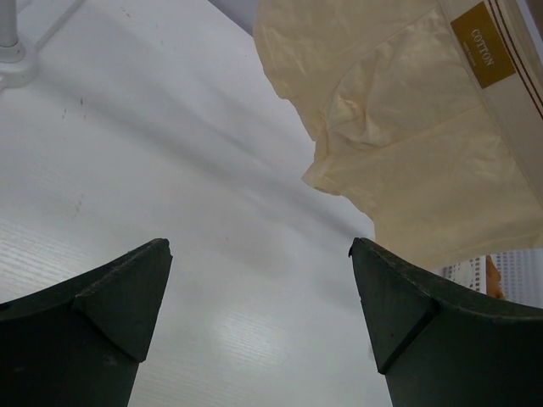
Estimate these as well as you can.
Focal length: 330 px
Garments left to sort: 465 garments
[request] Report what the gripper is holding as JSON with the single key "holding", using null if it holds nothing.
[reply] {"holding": null}
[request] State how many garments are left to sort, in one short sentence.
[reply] There are 465 garments left to sort.
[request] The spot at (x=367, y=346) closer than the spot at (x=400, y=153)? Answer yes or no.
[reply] No.
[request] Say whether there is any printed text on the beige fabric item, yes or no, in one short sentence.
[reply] Yes, there is printed text on it.
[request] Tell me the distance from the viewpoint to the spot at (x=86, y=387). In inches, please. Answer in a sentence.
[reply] Seen from the camera, the spot at (x=86, y=387) lies at a depth of 3.3 in.
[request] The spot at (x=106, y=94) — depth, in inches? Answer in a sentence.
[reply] From the lens, the spot at (x=106, y=94) is about 16.0 in away.
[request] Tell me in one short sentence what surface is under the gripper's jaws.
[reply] A pale, whitish surface is under the gripper's jaws.
